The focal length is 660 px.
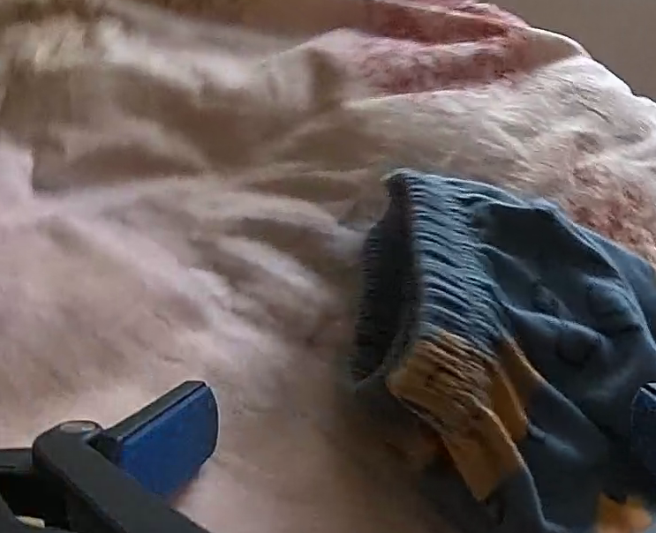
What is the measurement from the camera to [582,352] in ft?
0.516

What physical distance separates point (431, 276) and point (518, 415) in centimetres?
4.0

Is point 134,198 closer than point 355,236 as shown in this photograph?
Yes

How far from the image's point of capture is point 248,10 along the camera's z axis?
0.281 metres

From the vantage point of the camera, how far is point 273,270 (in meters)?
0.209

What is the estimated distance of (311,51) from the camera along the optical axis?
0.272 m

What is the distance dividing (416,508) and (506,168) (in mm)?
164

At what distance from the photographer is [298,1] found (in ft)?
0.965

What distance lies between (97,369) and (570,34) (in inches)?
62.58

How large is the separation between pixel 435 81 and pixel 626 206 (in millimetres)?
114

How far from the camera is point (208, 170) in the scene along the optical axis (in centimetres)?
22.3

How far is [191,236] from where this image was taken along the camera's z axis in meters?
0.203

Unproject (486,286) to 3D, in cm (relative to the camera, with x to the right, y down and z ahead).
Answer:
(4.0, 0.5, 16.3)

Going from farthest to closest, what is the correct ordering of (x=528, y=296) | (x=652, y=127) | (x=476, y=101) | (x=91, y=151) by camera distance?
(x=652, y=127), (x=476, y=101), (x=91, y=151), (x=528, y=296)

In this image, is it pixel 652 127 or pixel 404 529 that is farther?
pixel 652 127

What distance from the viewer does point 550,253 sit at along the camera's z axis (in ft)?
0.579

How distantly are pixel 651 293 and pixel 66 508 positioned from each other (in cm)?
16.7

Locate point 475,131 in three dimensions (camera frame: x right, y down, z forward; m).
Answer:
(0.064, -0.060, 0.281)

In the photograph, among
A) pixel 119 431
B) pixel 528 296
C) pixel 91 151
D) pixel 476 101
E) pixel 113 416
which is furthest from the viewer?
pixel 476 101

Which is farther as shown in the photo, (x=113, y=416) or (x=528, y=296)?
(x=528, y=296)

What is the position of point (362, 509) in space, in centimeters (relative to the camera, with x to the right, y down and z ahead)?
(0.7, 6.3, 16.2)

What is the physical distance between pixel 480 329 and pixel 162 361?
82 mm

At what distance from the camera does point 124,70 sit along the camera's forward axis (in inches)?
8.76
